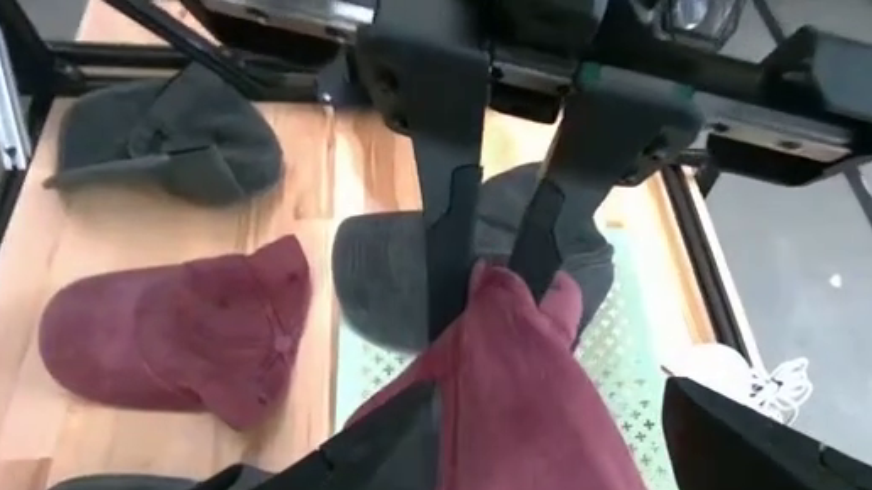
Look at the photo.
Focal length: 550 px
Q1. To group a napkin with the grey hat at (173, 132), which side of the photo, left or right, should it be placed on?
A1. left

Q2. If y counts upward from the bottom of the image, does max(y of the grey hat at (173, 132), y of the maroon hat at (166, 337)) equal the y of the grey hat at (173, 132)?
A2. yes

